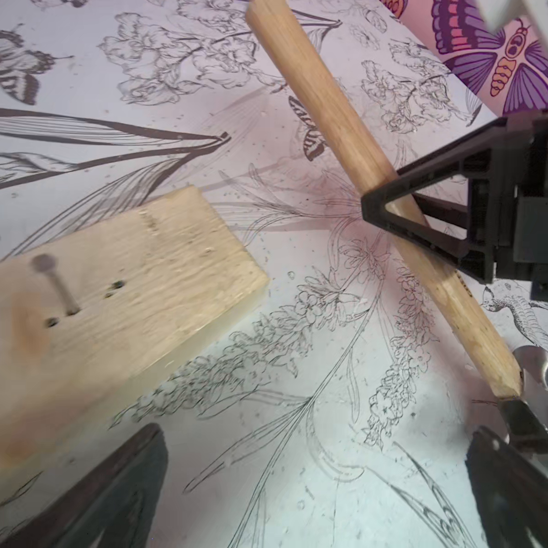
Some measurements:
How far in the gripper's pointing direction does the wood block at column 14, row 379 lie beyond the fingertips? About 1.2 in along the axis.
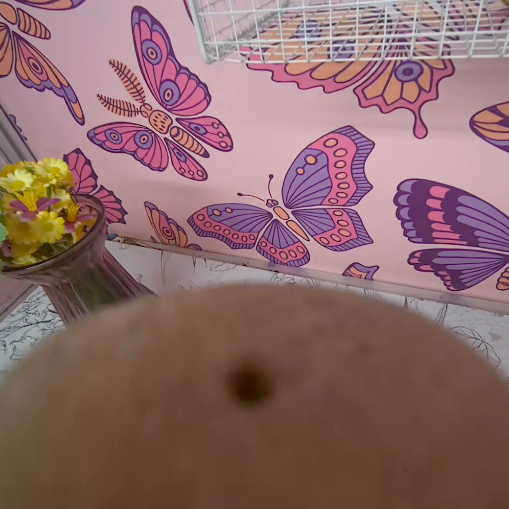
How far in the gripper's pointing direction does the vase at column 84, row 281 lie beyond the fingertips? About 7.7 in along the axis.
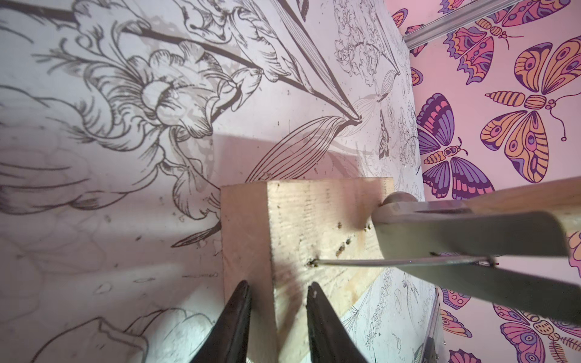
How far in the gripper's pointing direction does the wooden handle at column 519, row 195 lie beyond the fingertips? About 0.9 in along the axis.
